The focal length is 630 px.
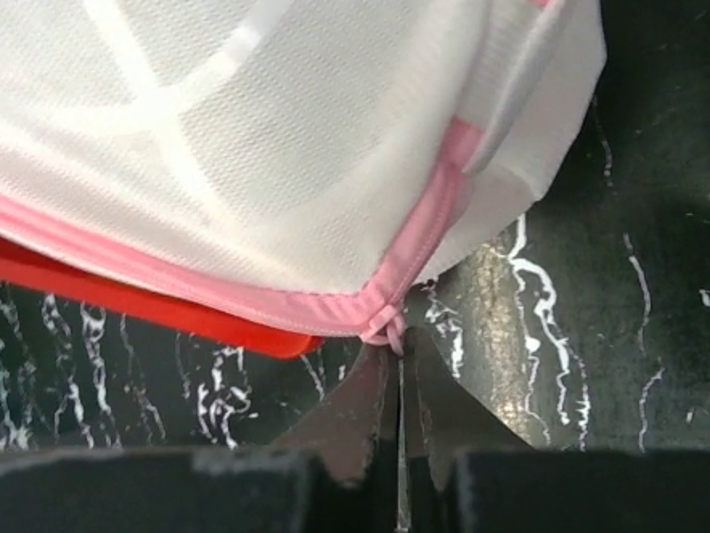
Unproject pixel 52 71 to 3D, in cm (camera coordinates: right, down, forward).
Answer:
(-5.2, -3.4, 11.3)

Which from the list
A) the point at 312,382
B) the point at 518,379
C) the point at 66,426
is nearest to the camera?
the point at 518,379

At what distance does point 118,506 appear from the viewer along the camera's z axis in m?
0.03

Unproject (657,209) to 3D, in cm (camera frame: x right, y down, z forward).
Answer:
(12.9, -2.4, 25.8)

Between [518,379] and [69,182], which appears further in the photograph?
[518,379]

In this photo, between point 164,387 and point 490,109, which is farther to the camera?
point 164,387

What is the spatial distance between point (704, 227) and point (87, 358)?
0.43 meters

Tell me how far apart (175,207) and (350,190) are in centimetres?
3.3

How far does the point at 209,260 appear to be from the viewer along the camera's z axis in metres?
0.12

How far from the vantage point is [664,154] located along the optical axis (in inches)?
10.02

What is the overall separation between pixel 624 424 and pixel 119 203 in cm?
24.2

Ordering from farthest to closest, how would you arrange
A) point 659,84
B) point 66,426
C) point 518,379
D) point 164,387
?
1. point 66,426
2. point 164,387
3. point 518,379
4. point 659,84

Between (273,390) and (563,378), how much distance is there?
0.18 metres

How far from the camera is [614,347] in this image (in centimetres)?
27.5

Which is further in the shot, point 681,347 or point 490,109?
point 681,347

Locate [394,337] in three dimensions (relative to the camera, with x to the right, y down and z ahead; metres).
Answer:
(0.008, 0.014, 0.120)

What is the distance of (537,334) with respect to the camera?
295 mm

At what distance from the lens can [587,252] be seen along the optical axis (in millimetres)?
277

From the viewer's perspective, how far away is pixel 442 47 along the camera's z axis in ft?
0.35

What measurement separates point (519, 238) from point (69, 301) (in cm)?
35.9

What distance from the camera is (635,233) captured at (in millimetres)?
264

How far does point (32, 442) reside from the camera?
547mm
